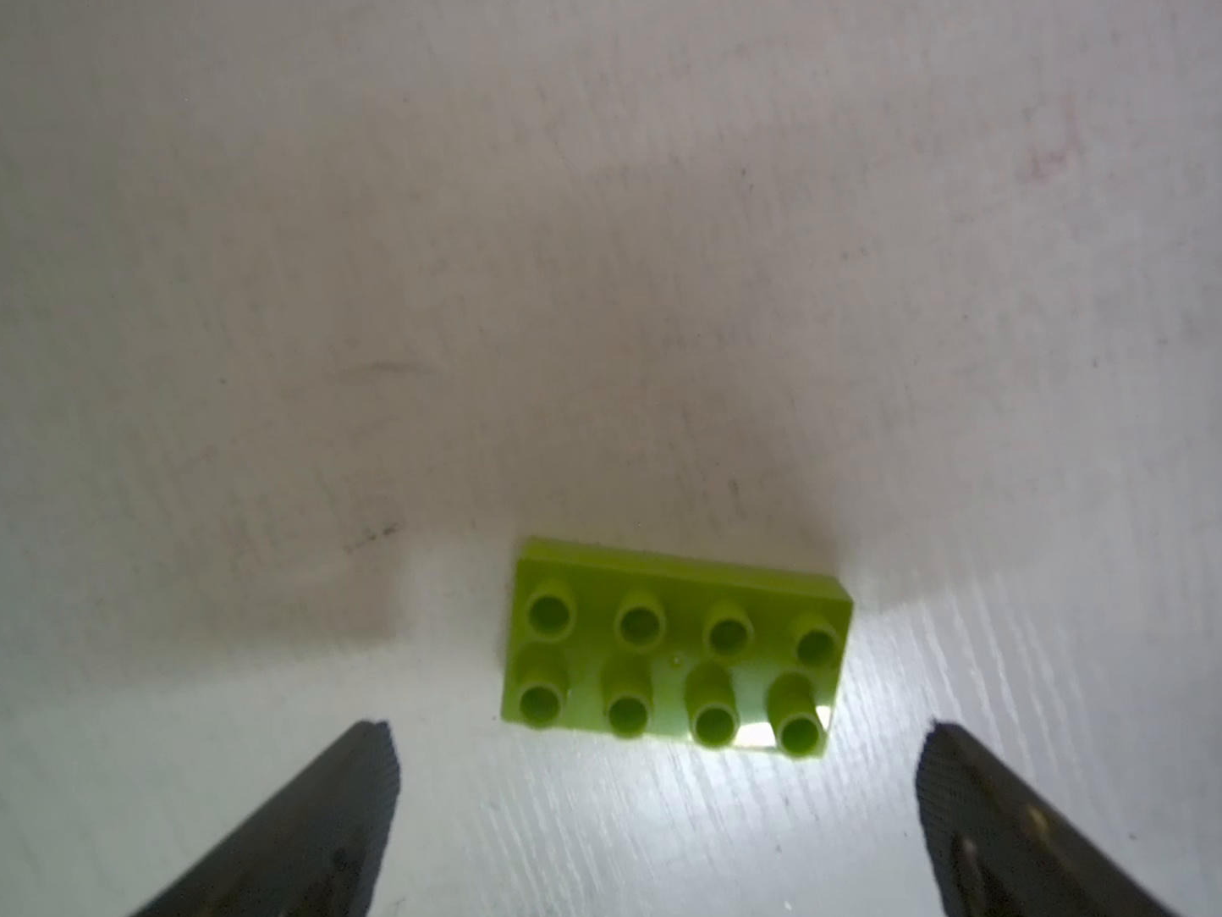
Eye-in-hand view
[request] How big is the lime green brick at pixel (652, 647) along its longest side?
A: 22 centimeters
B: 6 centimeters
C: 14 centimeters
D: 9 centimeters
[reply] B
